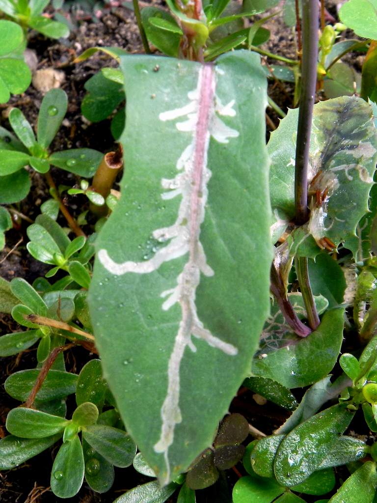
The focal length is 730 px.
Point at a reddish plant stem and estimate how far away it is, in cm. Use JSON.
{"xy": [44, 374], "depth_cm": 16.3}
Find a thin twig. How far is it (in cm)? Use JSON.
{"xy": [57, 325], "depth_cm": 16.4}
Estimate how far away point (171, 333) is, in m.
0.125
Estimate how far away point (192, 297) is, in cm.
12.7
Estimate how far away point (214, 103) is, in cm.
13.0
